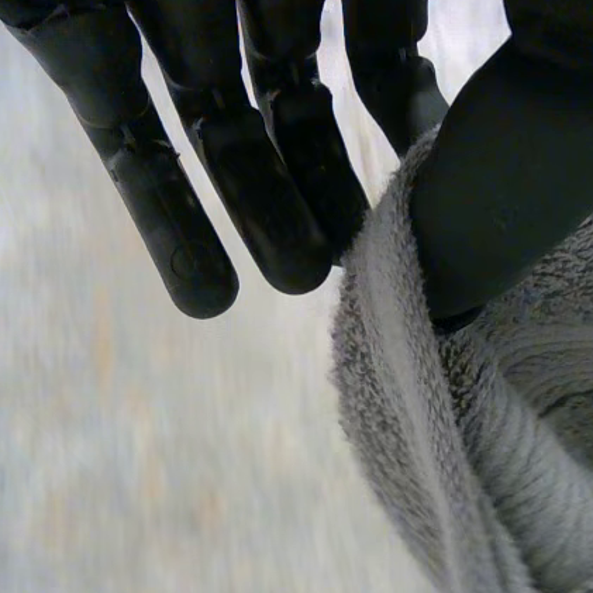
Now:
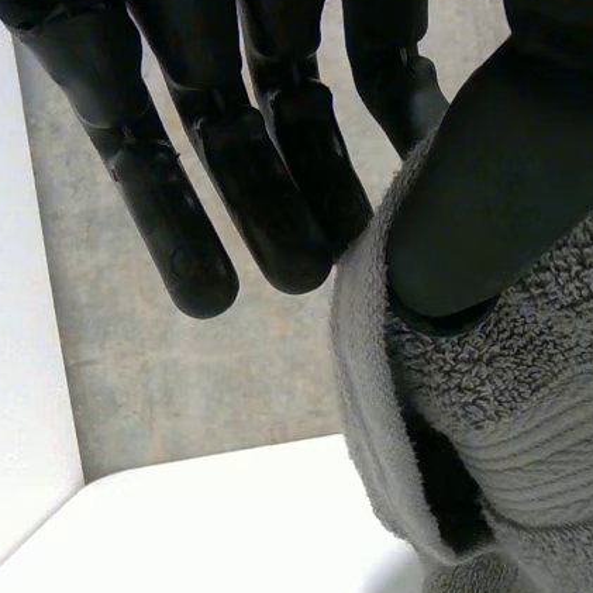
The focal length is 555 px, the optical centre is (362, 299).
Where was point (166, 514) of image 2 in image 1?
out of view
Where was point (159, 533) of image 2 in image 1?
out of view
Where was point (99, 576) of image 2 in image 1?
out of view
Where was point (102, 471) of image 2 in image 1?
out of view
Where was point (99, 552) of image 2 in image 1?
out of view
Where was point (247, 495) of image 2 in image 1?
out of view
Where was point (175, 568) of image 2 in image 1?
out of view
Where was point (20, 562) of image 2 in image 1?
out of view
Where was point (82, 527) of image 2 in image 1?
out of view
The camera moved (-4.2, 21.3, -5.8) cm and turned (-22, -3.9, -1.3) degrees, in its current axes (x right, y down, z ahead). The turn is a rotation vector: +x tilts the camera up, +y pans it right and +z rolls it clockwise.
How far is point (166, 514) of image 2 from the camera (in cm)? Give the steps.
Same point in image 1: out of view, so can't triangulate
Estimated depth ≈ 52.1 cm
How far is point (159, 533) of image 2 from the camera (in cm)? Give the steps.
Same point in image 1: out of view, so can't triangulate
Estimated depth ≈ 48.7 cm
